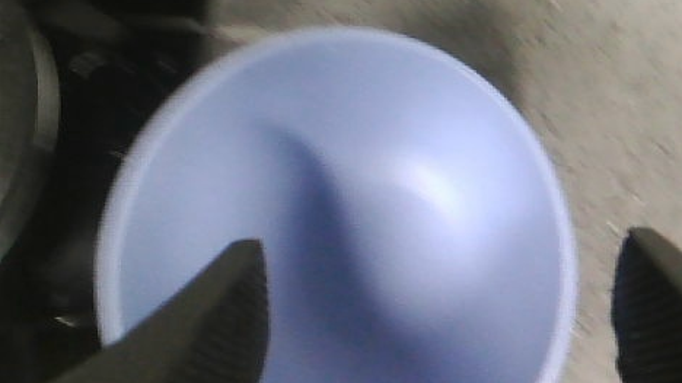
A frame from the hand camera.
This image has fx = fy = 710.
The gripper's remaining advance to be level with the light-blue bowl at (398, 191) is 6 inches.
Horizontally, the light-blue bowl is offset from the gripper to the left.
